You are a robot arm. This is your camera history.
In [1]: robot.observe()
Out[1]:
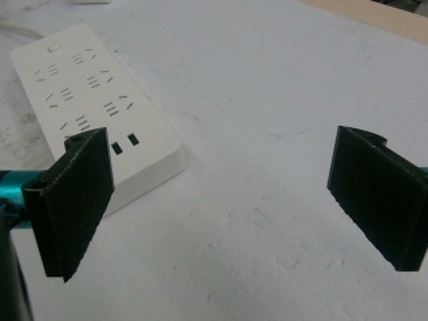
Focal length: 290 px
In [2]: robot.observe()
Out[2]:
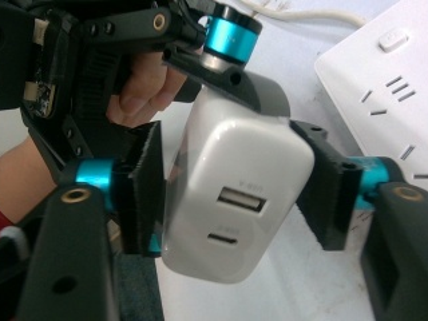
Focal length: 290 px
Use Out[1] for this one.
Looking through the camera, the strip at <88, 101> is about 24 cm away.
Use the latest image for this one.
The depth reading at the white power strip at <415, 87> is 15 cm.
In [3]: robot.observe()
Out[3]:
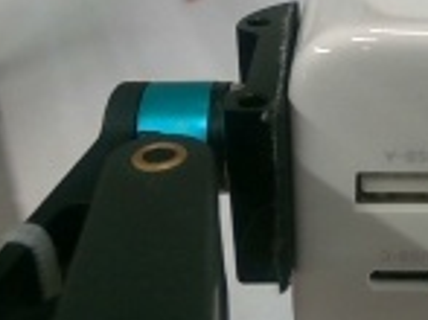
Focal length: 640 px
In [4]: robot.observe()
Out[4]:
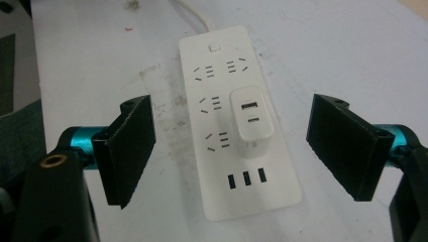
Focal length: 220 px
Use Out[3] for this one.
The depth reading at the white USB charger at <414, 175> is 8 cm.
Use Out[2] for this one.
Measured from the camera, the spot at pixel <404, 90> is 15 cm away.
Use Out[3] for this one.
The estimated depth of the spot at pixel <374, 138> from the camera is 8 cm.
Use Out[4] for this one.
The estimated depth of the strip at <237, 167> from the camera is 20 cm.
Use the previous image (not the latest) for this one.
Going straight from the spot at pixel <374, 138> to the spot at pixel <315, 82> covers 1 cm.
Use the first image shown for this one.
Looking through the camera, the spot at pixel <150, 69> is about 31 cm away.
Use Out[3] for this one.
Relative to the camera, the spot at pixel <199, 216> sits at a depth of 7 cm.
